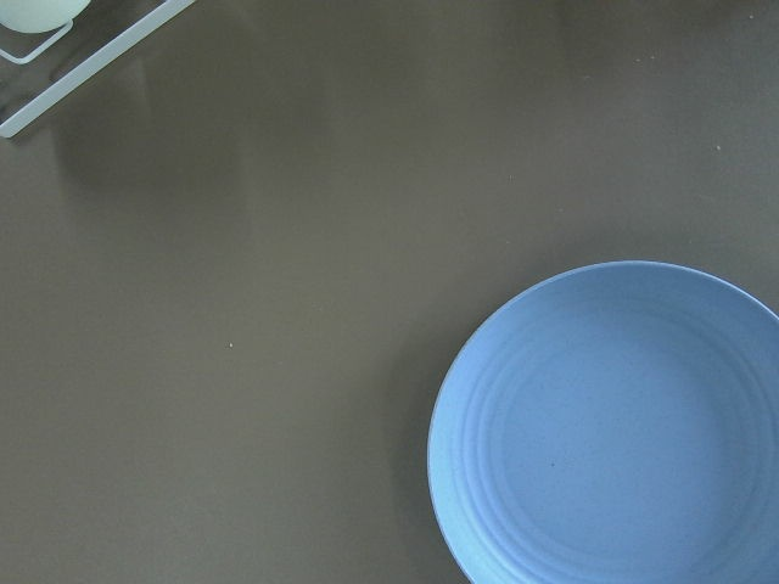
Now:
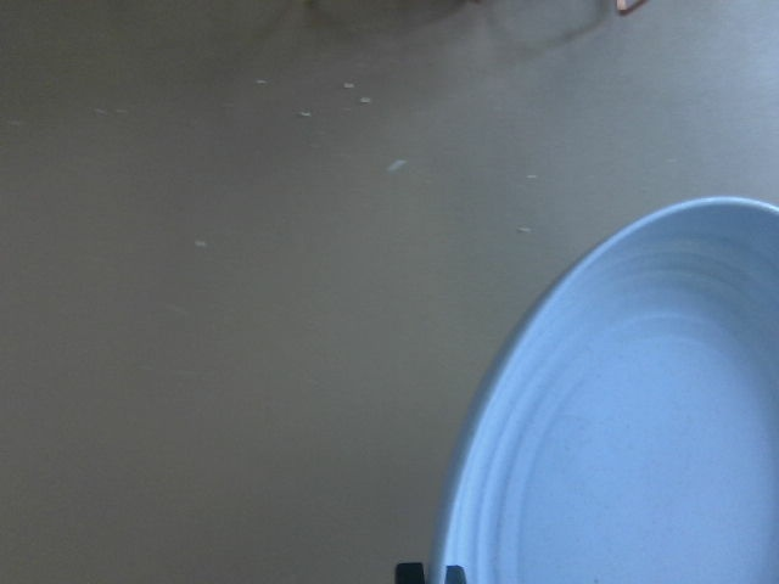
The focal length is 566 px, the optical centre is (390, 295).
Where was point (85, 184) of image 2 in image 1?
[628, 112]
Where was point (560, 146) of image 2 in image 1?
out of view
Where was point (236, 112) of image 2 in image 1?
[729, 43]
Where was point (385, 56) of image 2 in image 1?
out of view
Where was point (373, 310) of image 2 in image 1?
out of view
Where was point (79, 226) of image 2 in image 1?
[626, 142]
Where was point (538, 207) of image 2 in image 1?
out of view
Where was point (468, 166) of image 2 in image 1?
out of view
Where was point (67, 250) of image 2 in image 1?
[620, 159]
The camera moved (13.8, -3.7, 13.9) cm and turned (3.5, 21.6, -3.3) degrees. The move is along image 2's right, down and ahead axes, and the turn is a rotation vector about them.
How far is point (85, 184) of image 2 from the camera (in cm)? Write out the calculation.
Match in image 1: (628, 112)
Lens distortion: small
With the camera's turn undone = (628, 112) rotated by (-3.5, -21.6, 3.3) degrees = (408, 169)
Shift in x = 408 - 85 = 323 px
Pixels from centre = 408 - 390 = 18 px
Depth = (focal length · move right - pixels from centre · move ahead) / shift = (566 · 13.8 - 18 · 13.9) / 323 = (7810.8 - 250.2) / 323 = 7560.6 / 323 = 23.4 cm
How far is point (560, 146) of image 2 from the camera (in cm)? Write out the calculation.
Match in image 1: out of view, so can't triangulate
Depth ≈ 29.8 cm
